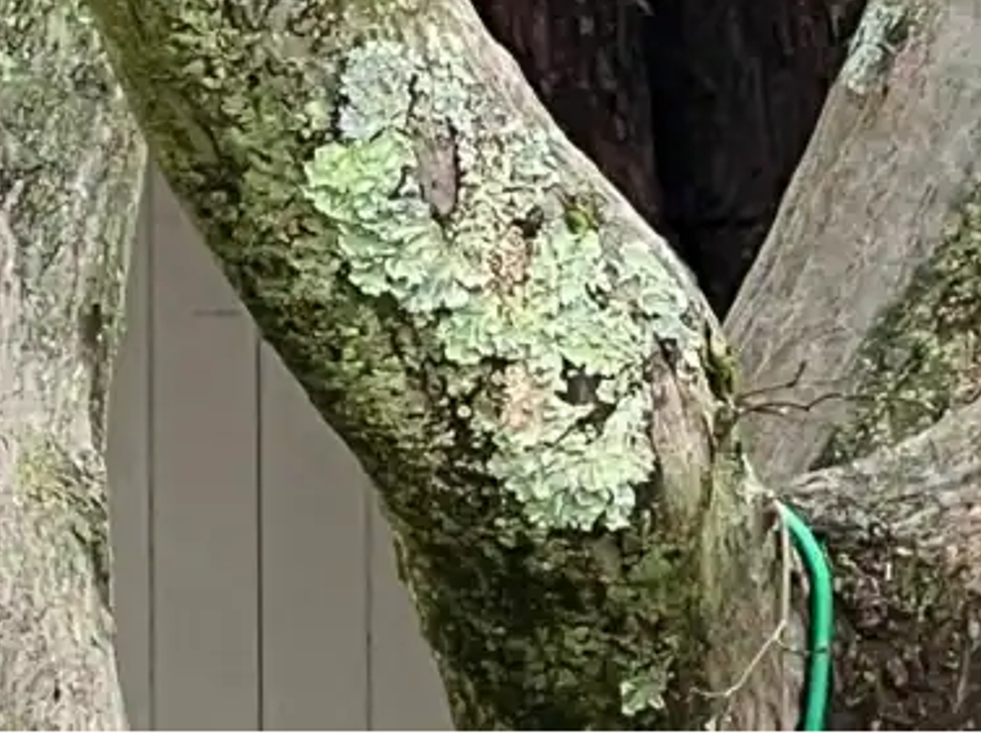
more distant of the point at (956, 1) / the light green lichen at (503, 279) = point at (956, 1)
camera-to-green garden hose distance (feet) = 6.1
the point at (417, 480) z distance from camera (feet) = 5.7
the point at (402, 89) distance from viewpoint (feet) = 5.6
